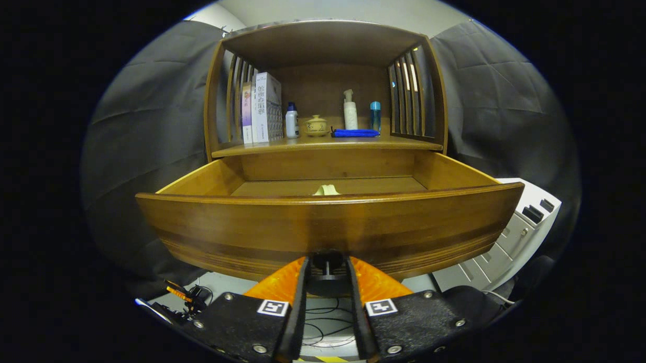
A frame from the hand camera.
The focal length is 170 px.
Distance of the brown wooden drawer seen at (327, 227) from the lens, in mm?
129 mm.
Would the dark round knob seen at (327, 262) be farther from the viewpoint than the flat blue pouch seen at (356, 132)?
No.
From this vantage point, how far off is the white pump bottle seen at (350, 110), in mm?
535 mm.
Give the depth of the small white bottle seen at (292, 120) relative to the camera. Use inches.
19.8 in.
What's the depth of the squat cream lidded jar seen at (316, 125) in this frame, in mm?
521 mm.
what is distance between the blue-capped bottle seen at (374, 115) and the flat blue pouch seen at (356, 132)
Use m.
0.127 m.
